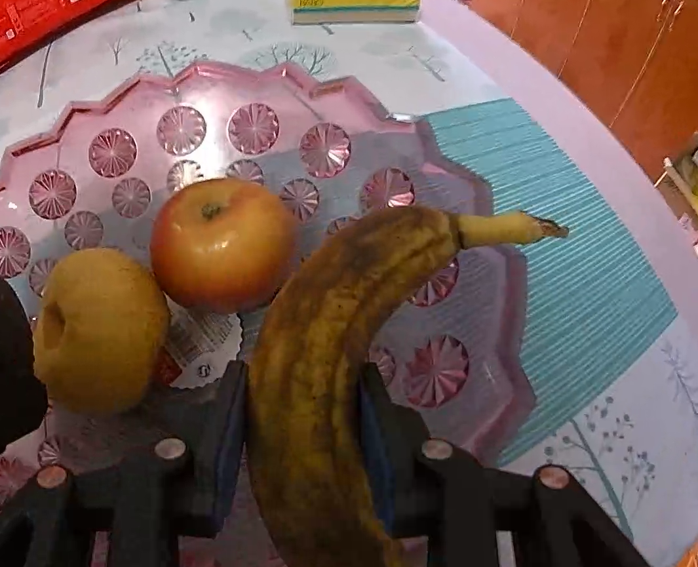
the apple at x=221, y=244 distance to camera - 15.0 cm
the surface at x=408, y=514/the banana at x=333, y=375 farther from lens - the banana at x=333, y=375
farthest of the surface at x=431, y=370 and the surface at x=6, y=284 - the surface at x=431, y=370
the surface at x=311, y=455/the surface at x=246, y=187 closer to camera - the surface at x=311, y=455
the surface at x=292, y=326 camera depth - 11.2 cm
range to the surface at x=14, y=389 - 7.9 cm
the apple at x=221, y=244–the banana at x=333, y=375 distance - 7.5 cm
